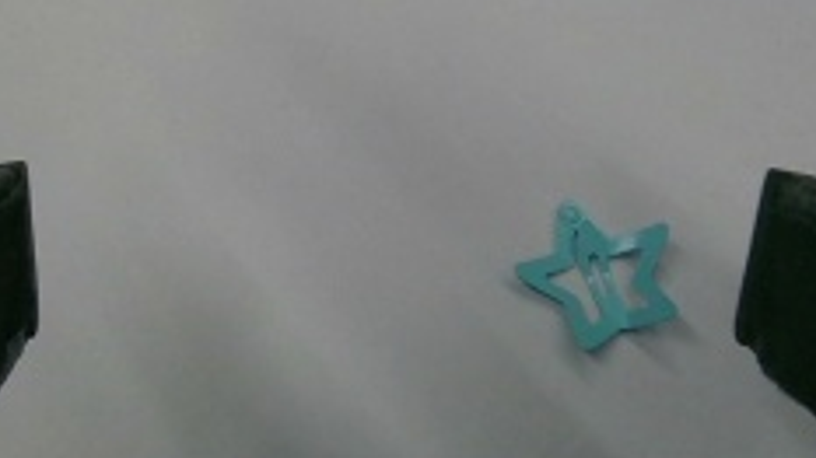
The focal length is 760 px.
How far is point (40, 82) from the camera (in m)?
0.177
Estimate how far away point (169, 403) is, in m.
0.132
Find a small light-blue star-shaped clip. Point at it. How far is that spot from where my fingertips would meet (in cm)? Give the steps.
Where the fingertips would meet: at (367, 176), depth ≈ 11.2 cm
Small light-blue star-shaped clip: at (583, 253), depth ≈ 14.0 cm
Forward = object depth - fingertip depth = 14.0 - 11.2 = 2.8 cm
Right of the fingertips ≈ 4.2 cm
Down from the fingertips ≈ 1.6 cm
Distance = √(forward² + right² + down²) = √(2.8² + 4.2² + 1.6²) = 5.3 cm
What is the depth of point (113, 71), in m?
0.177
